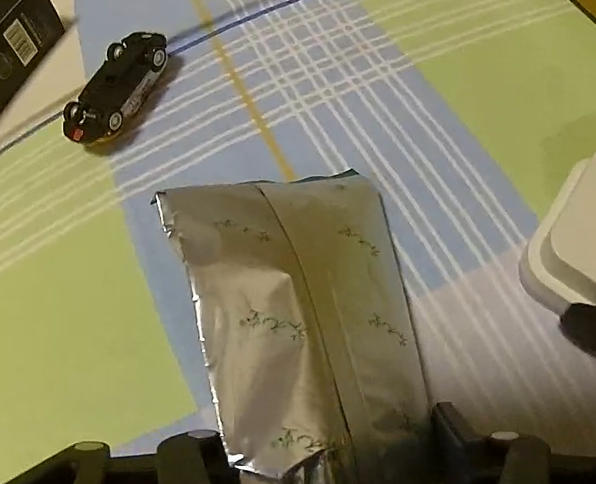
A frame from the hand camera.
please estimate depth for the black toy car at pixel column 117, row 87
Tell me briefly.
23.0cm or so.
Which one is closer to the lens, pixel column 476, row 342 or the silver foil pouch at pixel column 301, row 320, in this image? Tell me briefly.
The nearer one is the silver foil pouch at pixel column 301, row 320.
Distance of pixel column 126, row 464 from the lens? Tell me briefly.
It's 9.1cm away.
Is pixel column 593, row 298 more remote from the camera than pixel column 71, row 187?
no
